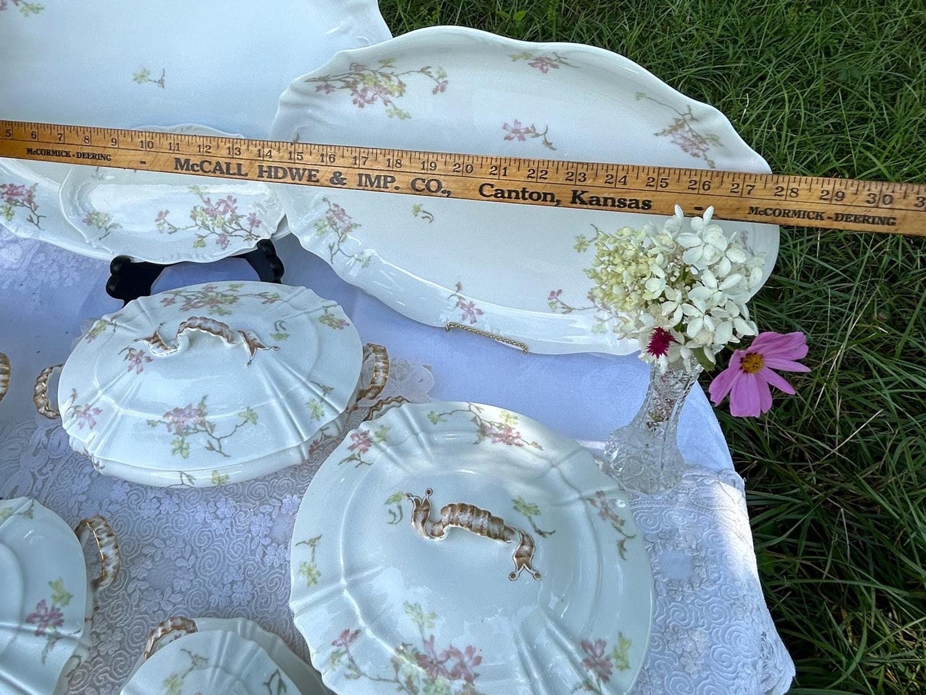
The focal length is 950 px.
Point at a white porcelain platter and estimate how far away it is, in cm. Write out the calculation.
Position in the image: (515, 128)
Opposite edges: (288, 189), (767, 169)
Apparent size = sqrt((767 - 288)^2 + (189 - 169)^2) = 479 px
True size: about 35.1 cm
Depth = focal length * true size / apparent size = 950 * 35.1 / 479 = 69.6 cm
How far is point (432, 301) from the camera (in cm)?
74.3
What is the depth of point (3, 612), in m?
0.479
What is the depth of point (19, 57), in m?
0.758
